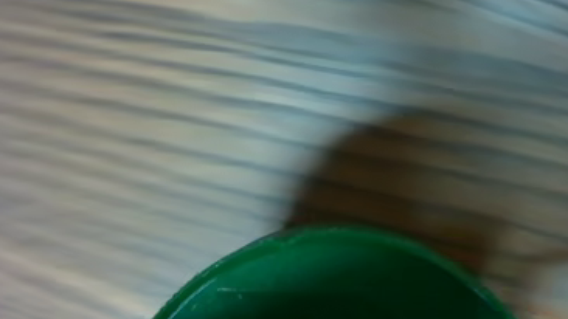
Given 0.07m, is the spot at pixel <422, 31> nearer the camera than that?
Nope

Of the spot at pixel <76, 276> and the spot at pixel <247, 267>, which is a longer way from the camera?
The spot at pixel <76, 276> is deeper.

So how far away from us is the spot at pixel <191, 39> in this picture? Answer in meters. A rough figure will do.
0.16m from the camera.

